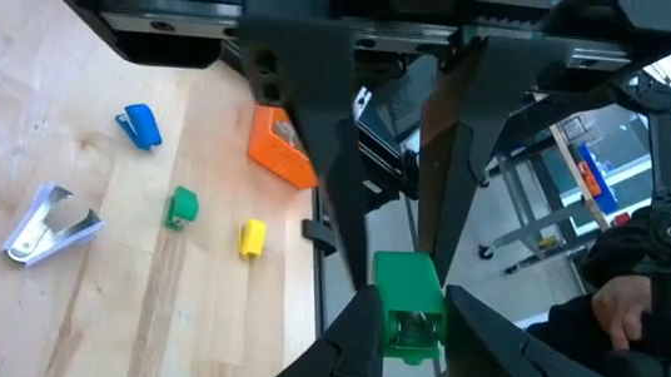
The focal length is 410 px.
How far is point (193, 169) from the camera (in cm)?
40.9
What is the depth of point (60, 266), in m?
0.279
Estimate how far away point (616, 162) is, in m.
3.446
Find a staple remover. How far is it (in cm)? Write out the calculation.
Position in the image: (45, 226)
Opposite edges: (34, 263), (76, 197)
Apparent size = √((76 − 34)² + (263 − 197)²) = 78 px
Physical size ≈ 5.5 cm
Distance from the camera = focal length × physical size ÷ apparent size = 410 × 5.5 ÷ 78 = 28.9 cm
